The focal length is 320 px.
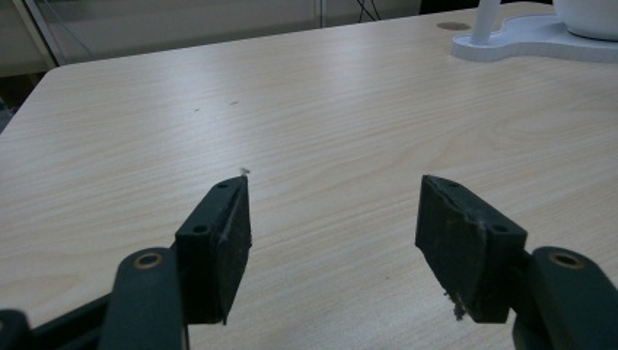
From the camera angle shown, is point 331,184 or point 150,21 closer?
point 331,184

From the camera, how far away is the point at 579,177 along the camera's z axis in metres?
0.196

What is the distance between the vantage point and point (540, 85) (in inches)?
12.45

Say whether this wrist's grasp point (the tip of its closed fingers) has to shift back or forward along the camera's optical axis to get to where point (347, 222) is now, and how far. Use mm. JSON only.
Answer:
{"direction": "forward", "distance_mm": 52}

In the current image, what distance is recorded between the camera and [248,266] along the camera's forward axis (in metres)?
0.142

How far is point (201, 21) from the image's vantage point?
4.091 ft

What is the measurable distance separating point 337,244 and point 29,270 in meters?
0.141

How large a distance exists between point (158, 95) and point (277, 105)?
122mm

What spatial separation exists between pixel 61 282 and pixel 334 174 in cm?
14.7

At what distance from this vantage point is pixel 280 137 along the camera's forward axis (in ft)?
0.770

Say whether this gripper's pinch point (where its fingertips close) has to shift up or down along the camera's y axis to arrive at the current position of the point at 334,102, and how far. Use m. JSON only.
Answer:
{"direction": "up", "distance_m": 0.071}

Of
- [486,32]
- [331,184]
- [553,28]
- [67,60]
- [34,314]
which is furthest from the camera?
[67,60]

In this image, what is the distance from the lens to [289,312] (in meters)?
0.125

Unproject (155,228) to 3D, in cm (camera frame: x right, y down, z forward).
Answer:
(-7.9, 2.8, 16.3)

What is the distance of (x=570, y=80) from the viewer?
1.066ft

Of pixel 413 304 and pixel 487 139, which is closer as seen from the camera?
pixel 413 304

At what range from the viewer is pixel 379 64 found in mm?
366

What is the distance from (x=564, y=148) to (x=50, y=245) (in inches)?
12.65

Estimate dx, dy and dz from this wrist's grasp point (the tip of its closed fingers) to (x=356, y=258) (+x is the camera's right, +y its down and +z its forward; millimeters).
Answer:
(12, 33, 34)

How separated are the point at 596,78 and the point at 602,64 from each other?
0.040 m

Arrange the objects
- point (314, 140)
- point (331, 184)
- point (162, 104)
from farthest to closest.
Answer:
1. point (162, 104)
2. point (314, 140)
3. point (331, 184)

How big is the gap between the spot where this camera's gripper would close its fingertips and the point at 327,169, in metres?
0.091

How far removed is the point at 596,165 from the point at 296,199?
20.0 cm

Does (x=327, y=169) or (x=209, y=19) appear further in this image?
(x=209, y=19)

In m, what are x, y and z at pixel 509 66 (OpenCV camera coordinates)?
(0.232, -0.124, 0.359)

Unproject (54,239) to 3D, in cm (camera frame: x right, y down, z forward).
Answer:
(-12.6, 3.3, 15.6)

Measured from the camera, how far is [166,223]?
0.165 m
